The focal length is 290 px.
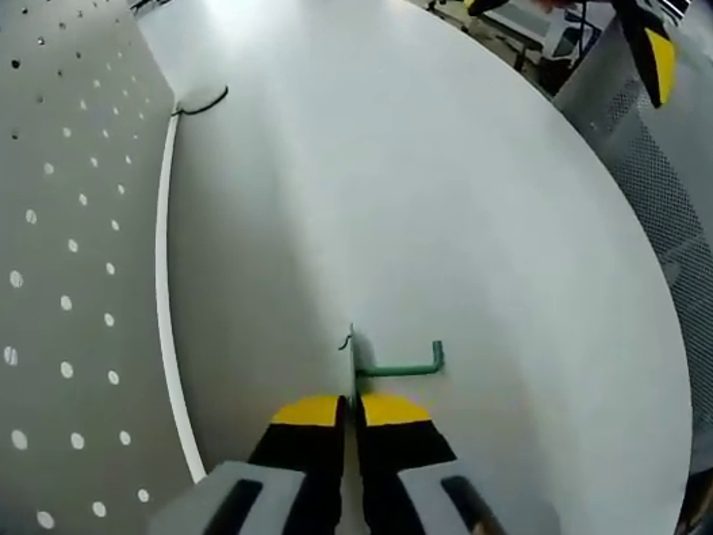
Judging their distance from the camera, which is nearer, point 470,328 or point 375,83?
point 470,328

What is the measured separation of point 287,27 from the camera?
281 mm

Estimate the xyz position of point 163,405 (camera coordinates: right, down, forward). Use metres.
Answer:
(-0.094, 0.069, 0.105)

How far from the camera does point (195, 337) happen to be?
5.35 inches

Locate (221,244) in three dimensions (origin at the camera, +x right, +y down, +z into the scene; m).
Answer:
(-0.080, -0.013, 0.156)

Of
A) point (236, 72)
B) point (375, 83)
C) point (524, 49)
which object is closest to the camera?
point (375, 83)

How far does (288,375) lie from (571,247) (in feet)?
0.605

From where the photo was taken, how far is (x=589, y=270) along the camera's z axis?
14.0 centimetres

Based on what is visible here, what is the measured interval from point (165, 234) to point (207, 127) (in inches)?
4.17

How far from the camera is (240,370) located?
0.130 m

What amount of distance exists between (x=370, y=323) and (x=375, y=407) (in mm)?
50

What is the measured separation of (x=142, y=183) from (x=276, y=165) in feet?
0.307

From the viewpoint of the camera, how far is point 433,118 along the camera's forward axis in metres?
0.190

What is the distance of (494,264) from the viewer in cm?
14.5

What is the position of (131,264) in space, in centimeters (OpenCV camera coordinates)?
(-11.8, -0.1, 11.7)

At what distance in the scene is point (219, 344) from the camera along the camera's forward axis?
0.135 metres

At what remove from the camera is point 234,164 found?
18.0cm

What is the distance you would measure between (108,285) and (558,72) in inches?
82.53

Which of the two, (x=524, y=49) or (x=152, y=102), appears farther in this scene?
(x=524, y=49)

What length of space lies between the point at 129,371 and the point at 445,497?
0.129m

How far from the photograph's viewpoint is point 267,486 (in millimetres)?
48

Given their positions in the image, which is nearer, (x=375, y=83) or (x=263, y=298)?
(x=263, y=298)

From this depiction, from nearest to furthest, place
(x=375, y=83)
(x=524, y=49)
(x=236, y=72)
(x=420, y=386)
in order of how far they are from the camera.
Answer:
(x=420, y=386) < (x=375, y=83) < (x=236, y=72) < (x=524, y=49)
